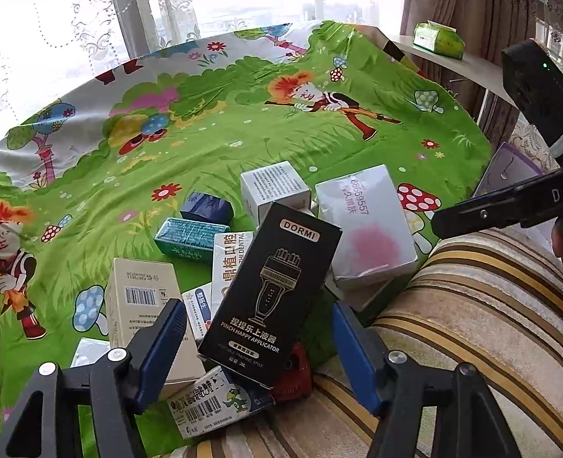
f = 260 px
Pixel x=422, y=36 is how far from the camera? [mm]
504mm

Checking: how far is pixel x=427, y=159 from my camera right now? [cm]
33.5cm

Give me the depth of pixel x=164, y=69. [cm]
45.0cm

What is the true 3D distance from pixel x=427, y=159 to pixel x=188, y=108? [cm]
43.0cm

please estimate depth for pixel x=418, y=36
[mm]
517mm

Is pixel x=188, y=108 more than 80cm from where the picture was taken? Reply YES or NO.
NO

